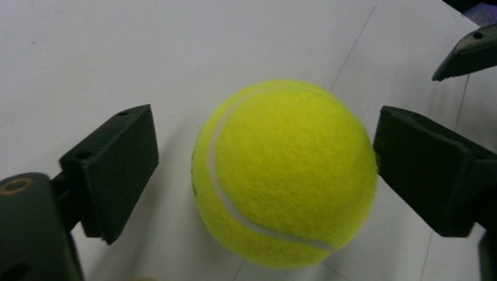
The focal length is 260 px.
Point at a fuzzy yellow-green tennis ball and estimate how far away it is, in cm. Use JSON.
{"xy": [284, 169], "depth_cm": 6.6}
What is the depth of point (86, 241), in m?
0.10
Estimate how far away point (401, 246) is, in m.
0.14
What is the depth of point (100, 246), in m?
0.10
